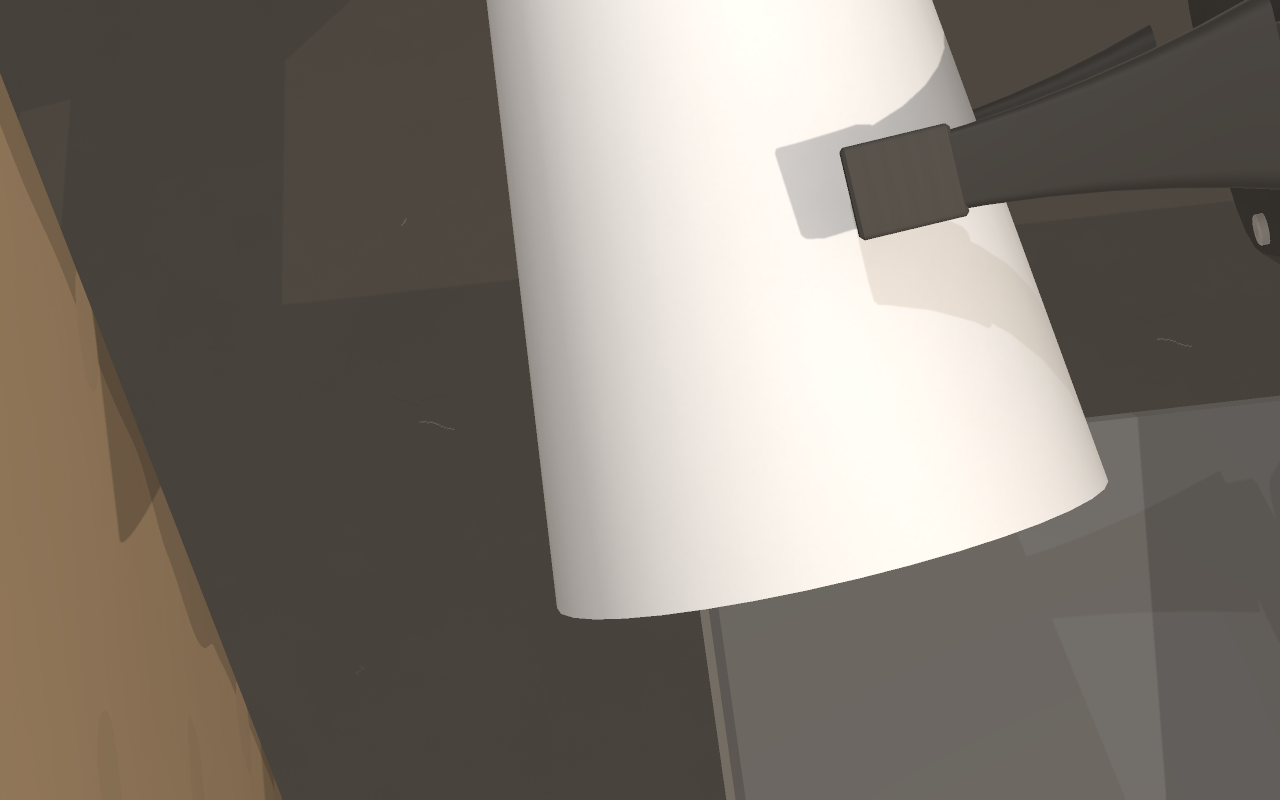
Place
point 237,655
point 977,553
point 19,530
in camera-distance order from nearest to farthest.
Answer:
point 19,530
point 977,553
point 237,655

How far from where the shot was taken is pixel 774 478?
0.41 meters

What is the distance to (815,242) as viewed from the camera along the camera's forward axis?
413 mm

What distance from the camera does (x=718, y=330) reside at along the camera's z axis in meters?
0.41

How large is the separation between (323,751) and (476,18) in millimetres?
383

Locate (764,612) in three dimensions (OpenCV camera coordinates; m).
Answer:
(0.027, 0.046, 0.639)

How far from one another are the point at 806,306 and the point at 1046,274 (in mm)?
1042

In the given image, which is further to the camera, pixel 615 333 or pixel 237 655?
pixel 237 655

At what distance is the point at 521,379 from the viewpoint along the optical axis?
1415 mm

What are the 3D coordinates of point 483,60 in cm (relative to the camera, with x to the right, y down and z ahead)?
(-7.8, -16.9, 148.0)

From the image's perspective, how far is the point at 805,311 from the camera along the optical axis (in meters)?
0.41

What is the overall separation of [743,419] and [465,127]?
1067mm

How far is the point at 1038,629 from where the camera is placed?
63.8 centimetres

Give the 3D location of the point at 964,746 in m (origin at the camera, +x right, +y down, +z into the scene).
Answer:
(0.069, 0.073, 0.628)

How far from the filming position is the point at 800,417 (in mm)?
411

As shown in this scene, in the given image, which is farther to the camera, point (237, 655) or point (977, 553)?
point (237, 655)

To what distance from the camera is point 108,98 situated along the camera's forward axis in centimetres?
147.0

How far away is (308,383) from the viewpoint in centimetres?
141.3

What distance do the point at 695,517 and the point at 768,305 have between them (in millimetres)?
31

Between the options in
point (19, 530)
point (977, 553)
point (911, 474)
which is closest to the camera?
point (911, 474)

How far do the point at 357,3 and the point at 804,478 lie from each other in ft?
3.65
